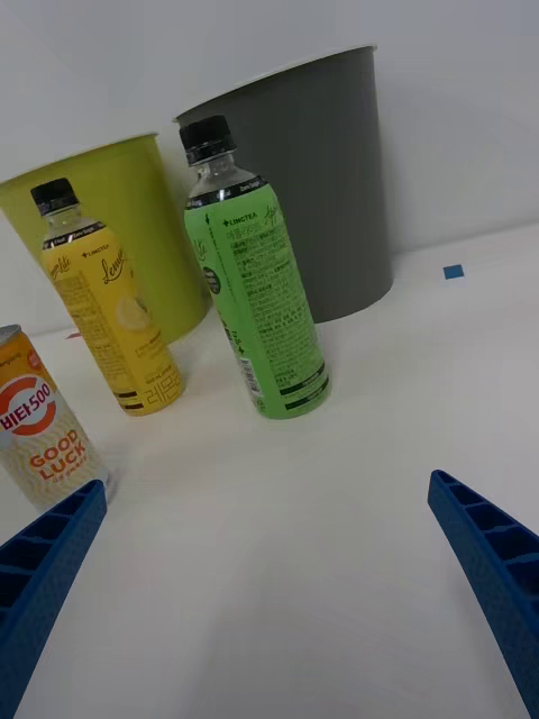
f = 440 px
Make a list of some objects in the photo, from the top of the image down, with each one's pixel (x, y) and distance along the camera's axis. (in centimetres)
dark gray bin: [311, 129]; 37.2 cm
yellow-green bin: [122, 184]; 46.0 cm
green bottle: [235, 223]; 26.5 cm
yellow bottle: [88, 265]; 34.2 cm
orange beverage can: [45, 448]; 26.9 cm

